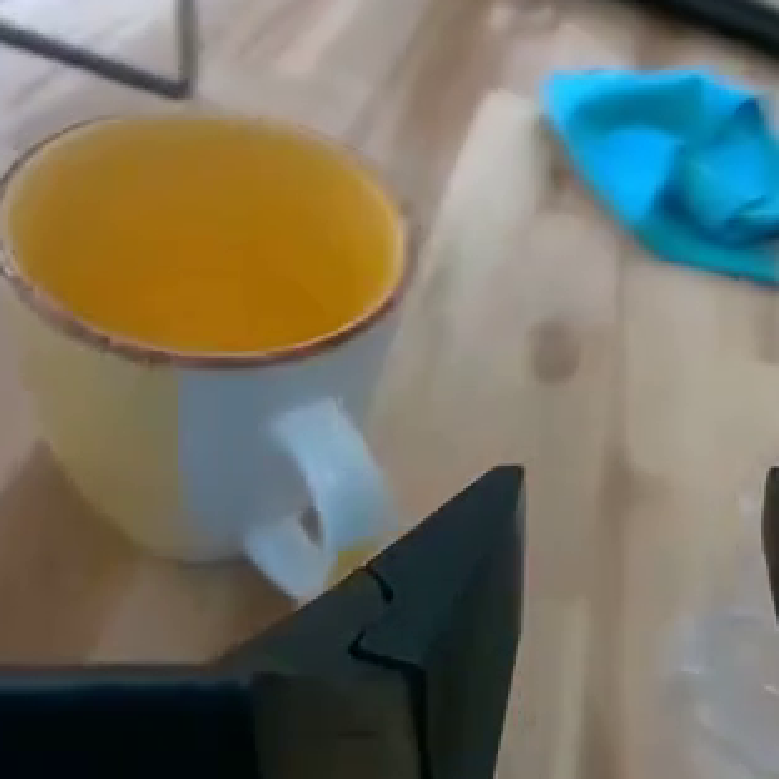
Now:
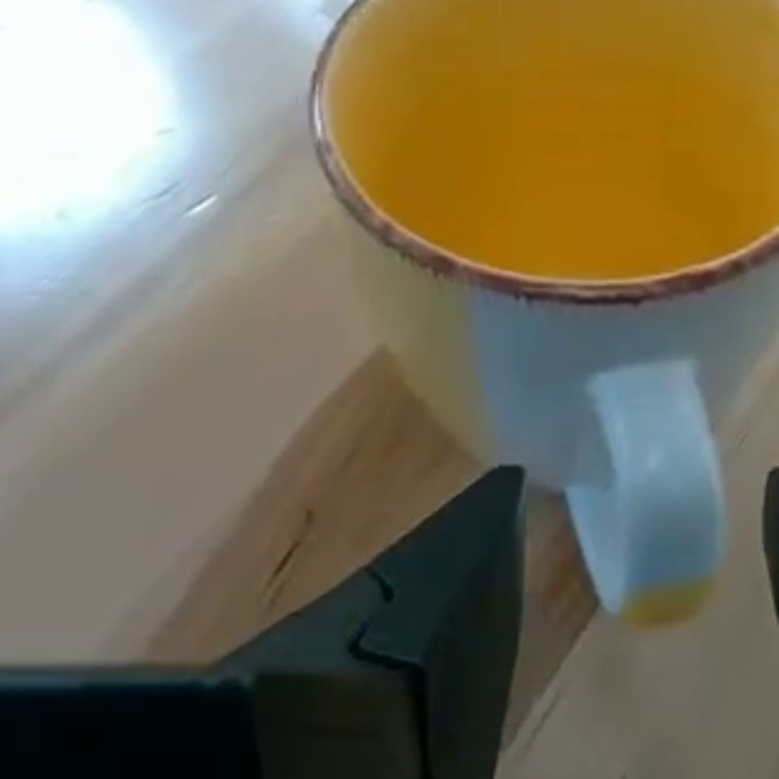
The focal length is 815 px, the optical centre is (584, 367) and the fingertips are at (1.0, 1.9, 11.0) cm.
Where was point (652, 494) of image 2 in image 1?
[341, 501]
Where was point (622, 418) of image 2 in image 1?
[305, 447]
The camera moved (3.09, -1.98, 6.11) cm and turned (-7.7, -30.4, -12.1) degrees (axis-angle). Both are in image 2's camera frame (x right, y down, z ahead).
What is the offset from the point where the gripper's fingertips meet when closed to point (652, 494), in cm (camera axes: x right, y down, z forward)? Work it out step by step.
Same point in image 1: (341, 501)
Lens distortion: small
With the camera's turn undone = (341, 501) rotated by (7.7, 30.4, 12.1) degrees = (771, 381)
Parallax in x = 771 - 652 = 119 px
Pixels from centre = 771 - 584 = 187 px
Depth = (focal length * move right - pixels from centre * move ahead) / parallax = (815 * 3.09 - 187 * 6.11) / 119 = (2518.35 - 1142.57) / 119 = 1375.78 / 119 = 11.6 cm
Right of the camera = (x - centre x) * depth / focal length = (652 - 584) * 11.6 / 815 = 1.0 cm
Down from the camera = (y - centre y) * depth / focal length = (494 - 367) * 11.6 / 815 = 1.8 cm
From the fingertips = (right, down, depth) - fingertips = (1.0, 1.8, 11.6) - (1.0, 1.9, 11.0) = (0.0, -0.1, 0.6) cm
Would closing now pinch that exact spot? maybe
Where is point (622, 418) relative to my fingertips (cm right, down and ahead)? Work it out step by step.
Same point in image 1: (305, 447)
Lens distortion: small
With the camera's turn undone = (305, 447) rotated by (7.7, 30.4, 12.1) degrees = (749, 322)
Parallax in x = 749 - 622 = 127 px
Pixels from centre = 749 - 584 = 165 px
Depth = (focal length * move right - pixels from centre * move ahead) / parallax = (815 * 3.09 - 165 * 6.11) / 127 = (2518.35 - 1008.15) / 127 = 1510.2 / 127 = 11.9 cm
Right of the camera = (x - centre x) * depth / focal length = (622 - 584) * 11.9 / 815 = 0.6 cm
Down from the camera = (y - centre y) * depth / focal length = (418 - 367) * 11.9 / 815 = 0.7 cm
From the fingertips = (right, down, depth) - fingertips = (0.6, 0.7, 11.9) - (1.0, 1.9, 11.0) = (-0.4, -1.2, 0.9) cm
Would closing now pinch that exact spot? maybe
